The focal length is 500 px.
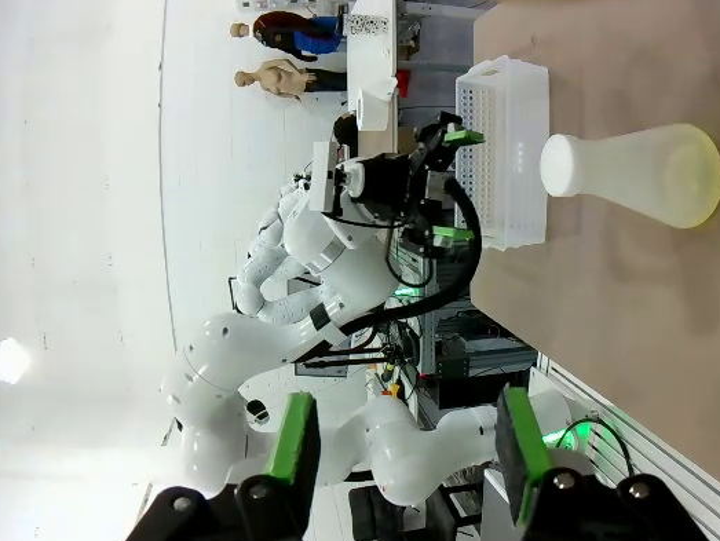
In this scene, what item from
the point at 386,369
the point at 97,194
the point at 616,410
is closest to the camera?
the point at 616,410

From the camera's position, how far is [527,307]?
2.563 ft

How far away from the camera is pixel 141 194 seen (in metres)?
4.088

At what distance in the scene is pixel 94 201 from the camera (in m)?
4.006

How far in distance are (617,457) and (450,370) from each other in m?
1.268

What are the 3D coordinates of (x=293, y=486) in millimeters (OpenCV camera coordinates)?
(-16, 52, 113)

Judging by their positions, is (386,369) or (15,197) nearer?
(386,369)

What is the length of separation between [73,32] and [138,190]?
1.655m

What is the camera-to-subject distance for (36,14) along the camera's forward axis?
11.609 feet

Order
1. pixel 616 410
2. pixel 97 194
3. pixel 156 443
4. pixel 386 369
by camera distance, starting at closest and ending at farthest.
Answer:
pixel 616 410 < pixel 386 369 < pixel 156 443 < pixel 97 194

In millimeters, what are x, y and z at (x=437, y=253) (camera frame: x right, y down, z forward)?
(77, -17, 500)

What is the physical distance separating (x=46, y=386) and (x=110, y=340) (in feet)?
3.022

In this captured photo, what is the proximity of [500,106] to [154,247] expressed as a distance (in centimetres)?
394.6

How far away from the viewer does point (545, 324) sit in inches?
28.36

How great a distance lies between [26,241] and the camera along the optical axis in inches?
154.72

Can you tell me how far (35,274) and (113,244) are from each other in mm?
884

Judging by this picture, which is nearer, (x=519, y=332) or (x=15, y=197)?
(x=519, y=332)

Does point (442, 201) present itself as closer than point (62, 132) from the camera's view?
Yes

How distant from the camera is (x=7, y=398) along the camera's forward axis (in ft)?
13.401

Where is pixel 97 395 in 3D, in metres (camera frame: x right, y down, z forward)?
(-2.576, 1.196, 4.310)

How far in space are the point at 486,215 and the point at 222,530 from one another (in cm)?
83.8

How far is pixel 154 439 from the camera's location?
3.785m

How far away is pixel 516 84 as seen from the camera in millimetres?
657
